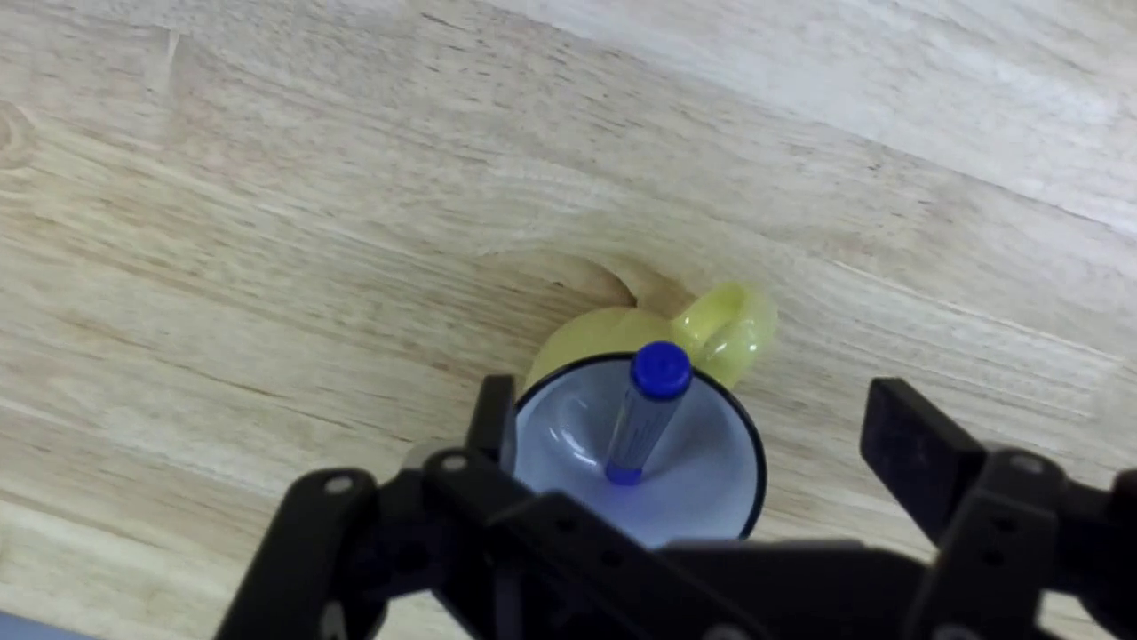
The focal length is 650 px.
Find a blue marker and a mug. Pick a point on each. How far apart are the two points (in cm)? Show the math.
Blue marker: at (661, 363), depth ≈ 19.3 cm
Mug: at (693, 500), depth ≈ 26.8 cm
Difference in the image plane ≈ 6.6 cm
Depth difference = 26.8 − 19.3 = 7.5 cm
Distance = √(difference in the image plane² + depth difference²) = √(6.6² + 7.5²) = 10.0 cm
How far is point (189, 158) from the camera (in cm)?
28.8
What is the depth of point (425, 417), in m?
0.319
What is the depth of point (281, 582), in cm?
8.6
